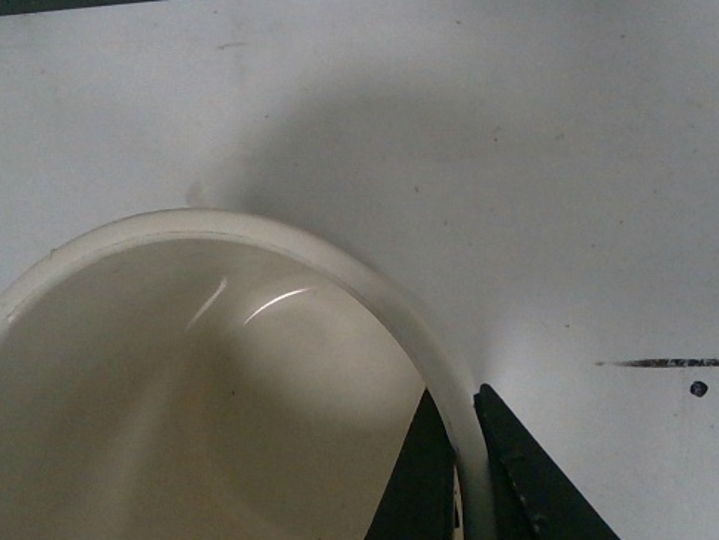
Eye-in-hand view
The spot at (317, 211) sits 18.2 cm from the camera.
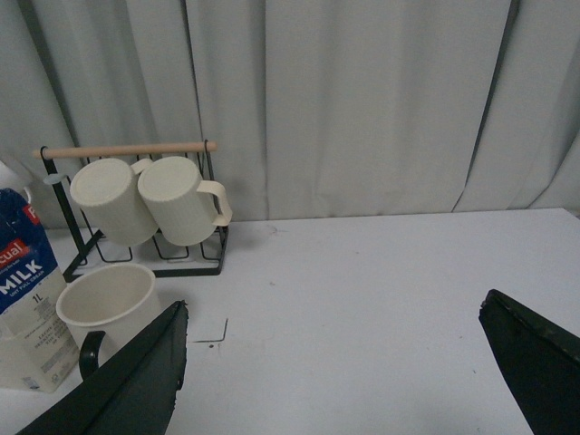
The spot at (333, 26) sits 45.8 cm from the camera.
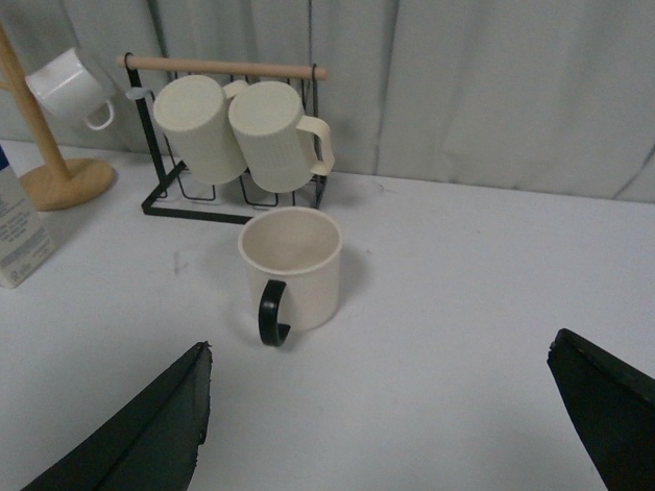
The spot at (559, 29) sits 43.3 cm from the camera.
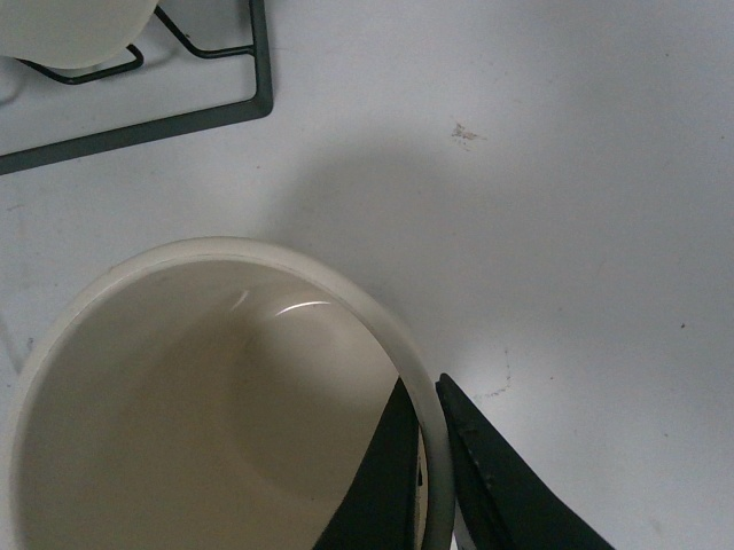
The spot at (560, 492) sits 15.7 cm from the camera.
